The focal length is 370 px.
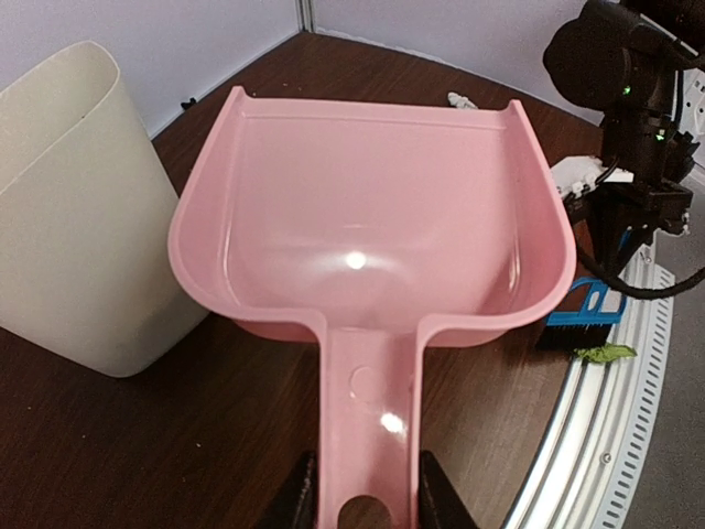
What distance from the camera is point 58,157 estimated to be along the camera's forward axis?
14.8 cm

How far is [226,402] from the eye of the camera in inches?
13.20

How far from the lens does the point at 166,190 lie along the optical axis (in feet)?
0.830

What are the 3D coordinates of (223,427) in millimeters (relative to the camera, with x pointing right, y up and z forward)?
(-135, -147, 323)

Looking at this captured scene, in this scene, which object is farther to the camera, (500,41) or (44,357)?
(500,41)

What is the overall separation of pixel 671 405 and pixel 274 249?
45.5 centimetres

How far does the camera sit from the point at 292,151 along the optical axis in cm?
15.5

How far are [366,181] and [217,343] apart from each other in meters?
0.287

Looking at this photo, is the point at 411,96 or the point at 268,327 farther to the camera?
the point at 411,96

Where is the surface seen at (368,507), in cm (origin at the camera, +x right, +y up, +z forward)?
(0.6, -20.7, 28.7)

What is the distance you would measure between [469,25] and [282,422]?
0.715 metres

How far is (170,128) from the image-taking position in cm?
55.9

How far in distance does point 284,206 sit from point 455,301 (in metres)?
0.078

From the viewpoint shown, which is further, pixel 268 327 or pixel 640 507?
pixel 640 507

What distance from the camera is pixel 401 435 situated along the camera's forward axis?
0.084 m

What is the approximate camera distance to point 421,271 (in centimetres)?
14.0

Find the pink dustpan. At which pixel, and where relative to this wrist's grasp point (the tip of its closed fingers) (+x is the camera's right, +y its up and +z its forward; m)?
(364, 222), offset (0.000, 0.074, 0.054)

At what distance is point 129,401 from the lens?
1.089ft
